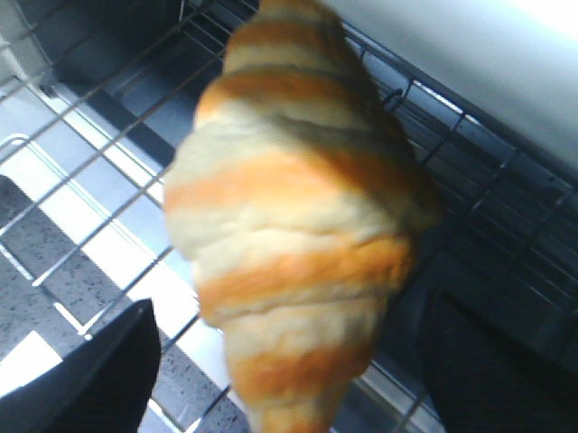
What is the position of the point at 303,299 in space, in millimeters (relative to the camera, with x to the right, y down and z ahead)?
(3, 23, 110)

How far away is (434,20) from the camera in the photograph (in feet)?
0.54

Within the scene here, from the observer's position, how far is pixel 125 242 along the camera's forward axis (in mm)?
193

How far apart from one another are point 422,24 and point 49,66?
0.17 metres

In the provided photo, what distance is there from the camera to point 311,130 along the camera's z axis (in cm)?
11.5

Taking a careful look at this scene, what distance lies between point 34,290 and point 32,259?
0.02 metres

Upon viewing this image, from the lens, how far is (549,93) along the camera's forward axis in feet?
0.53

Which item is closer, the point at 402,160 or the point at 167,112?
the point at 402,160

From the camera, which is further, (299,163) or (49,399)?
(299,163)

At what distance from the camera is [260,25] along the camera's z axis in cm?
14.7

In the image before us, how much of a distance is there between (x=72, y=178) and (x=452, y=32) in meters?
0.17

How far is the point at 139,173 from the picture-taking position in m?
0.20

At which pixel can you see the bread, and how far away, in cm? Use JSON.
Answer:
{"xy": [289, 225], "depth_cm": 10.8}

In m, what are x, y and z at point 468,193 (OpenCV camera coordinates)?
(0.091, -0.007, 0.230)

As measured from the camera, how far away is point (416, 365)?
17.9 cm

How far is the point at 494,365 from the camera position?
0.08 metres

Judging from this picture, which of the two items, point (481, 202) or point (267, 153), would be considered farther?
point (481, 202)

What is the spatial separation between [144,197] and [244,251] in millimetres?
107
